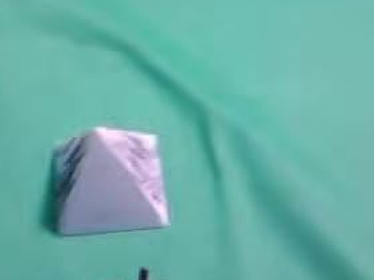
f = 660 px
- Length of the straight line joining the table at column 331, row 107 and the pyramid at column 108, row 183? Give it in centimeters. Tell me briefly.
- My estimate is 14.9cm.
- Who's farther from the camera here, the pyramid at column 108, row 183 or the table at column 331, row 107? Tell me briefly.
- The table is more distant.
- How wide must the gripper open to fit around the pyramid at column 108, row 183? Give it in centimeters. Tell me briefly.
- I'd put it at 6.5cm.
